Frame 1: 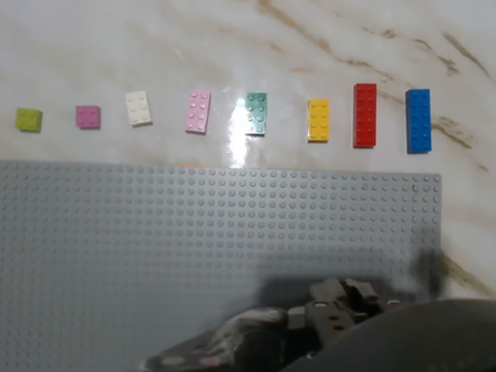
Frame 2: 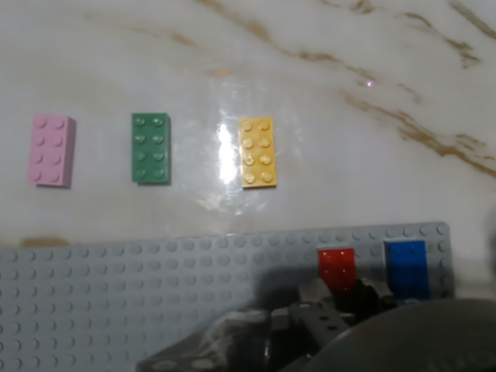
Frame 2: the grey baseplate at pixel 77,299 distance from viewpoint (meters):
0.214
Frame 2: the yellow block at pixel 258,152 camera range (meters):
0.217
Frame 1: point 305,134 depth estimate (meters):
0.367
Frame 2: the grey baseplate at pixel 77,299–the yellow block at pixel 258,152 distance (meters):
0.106
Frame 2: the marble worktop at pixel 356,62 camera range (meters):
0.227
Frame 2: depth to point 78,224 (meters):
0.220
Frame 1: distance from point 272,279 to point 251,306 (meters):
0.026
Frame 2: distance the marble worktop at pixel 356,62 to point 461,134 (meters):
0.061
